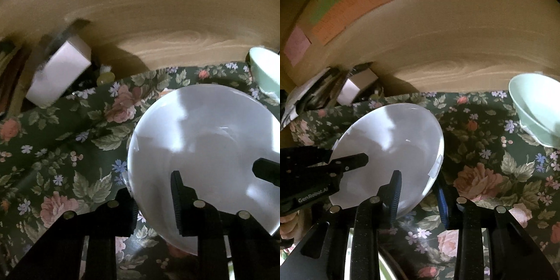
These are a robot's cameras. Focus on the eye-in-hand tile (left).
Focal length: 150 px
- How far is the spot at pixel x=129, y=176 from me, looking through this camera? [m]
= 0.09
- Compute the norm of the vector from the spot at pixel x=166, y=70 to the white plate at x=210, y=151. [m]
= 0.13
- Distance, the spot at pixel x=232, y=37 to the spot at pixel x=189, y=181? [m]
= 0.25
